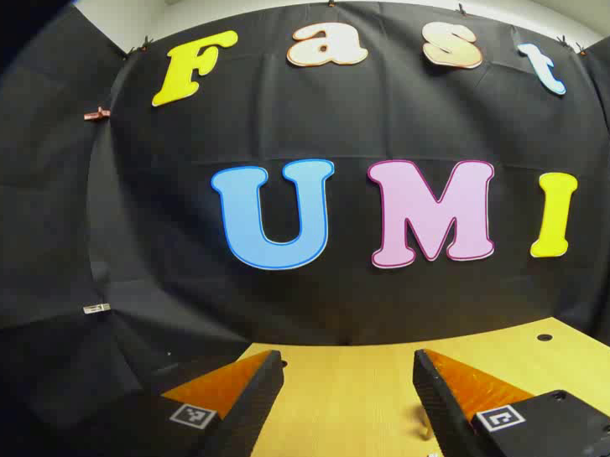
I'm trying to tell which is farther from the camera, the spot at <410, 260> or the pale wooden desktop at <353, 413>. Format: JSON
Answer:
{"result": "spot at <410, 260>"}
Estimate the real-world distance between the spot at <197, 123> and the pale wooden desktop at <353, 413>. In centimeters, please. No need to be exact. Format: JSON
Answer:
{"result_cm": 93}
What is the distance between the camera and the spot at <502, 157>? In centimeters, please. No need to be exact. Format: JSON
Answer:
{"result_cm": 56}
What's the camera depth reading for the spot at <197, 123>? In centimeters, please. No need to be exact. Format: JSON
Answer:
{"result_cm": 70}
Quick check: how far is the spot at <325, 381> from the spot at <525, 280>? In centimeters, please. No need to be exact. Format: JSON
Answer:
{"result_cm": 67}
